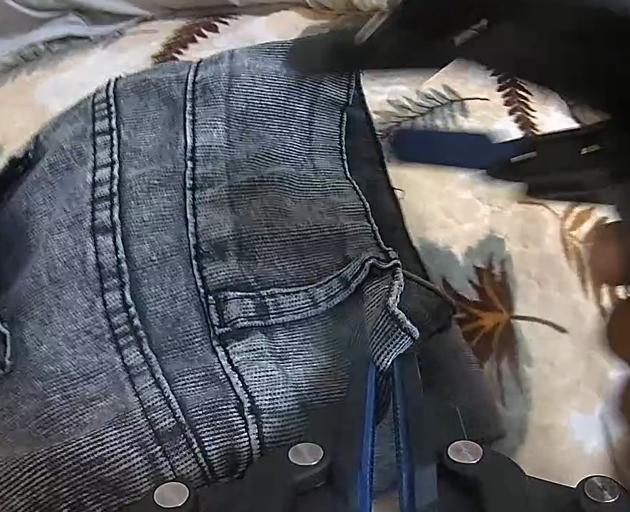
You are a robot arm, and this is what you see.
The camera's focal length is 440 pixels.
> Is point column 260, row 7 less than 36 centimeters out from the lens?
No.
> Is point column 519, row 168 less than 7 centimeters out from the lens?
No.
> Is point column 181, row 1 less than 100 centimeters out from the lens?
Yes.
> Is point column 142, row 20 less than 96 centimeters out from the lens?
Yes.
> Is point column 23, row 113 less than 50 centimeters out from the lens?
Yes.
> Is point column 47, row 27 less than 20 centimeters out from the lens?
No.
